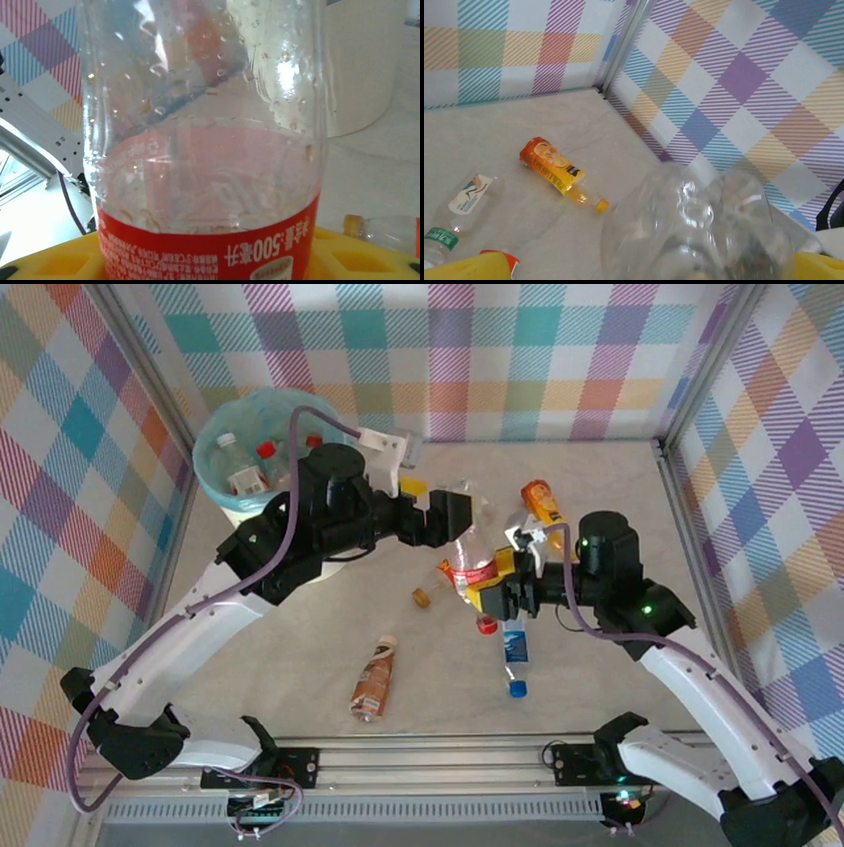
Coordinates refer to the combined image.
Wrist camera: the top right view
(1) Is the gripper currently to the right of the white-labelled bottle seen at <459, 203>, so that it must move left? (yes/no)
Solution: Yes
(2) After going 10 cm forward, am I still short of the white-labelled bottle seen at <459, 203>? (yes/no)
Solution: Yes
